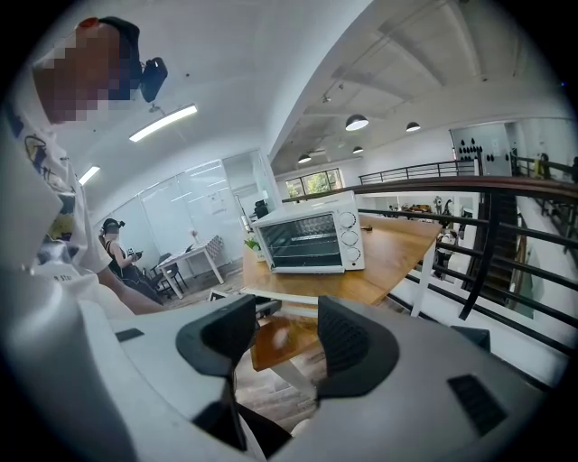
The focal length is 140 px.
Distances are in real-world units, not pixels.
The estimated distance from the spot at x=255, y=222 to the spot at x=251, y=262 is 0.41 meters.
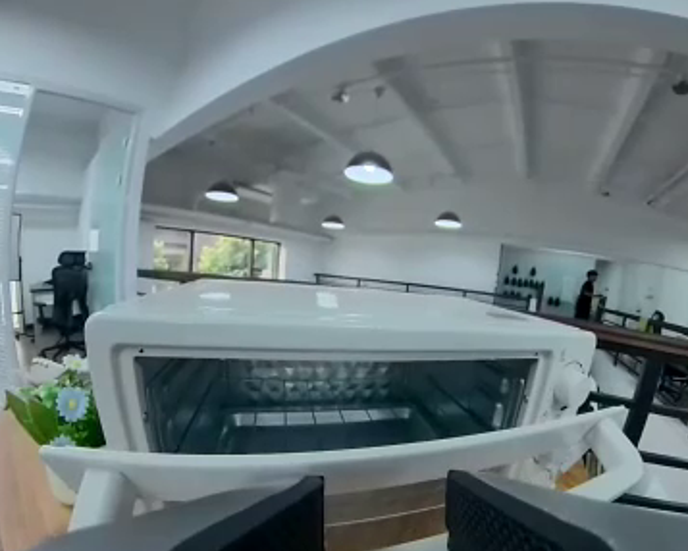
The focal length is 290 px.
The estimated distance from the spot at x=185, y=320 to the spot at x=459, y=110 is 4.27 meters.
